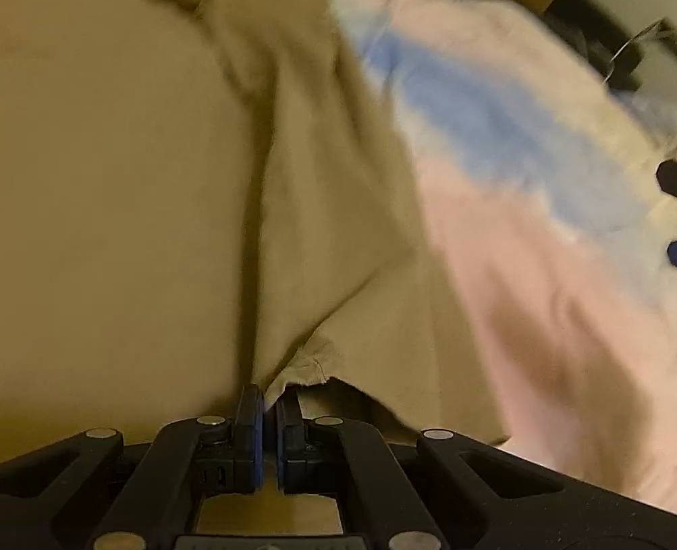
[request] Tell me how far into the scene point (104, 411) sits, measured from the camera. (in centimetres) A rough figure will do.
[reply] 17 centimetres.
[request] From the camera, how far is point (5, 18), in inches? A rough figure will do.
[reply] 10 inches.
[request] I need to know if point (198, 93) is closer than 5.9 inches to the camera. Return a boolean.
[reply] False
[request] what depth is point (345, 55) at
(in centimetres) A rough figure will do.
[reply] 39 centimetres.
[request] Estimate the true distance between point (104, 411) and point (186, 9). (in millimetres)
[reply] 326 millimetres.
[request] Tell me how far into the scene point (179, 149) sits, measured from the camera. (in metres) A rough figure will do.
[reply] 0.26 metres.
